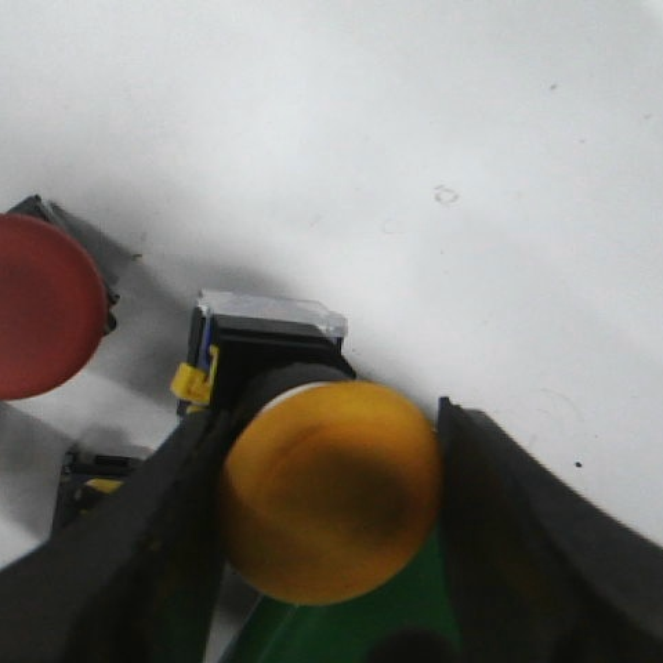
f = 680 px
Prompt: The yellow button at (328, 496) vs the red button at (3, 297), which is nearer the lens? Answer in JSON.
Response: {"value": "yellow button"}

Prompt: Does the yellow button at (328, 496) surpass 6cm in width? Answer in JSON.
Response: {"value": false}

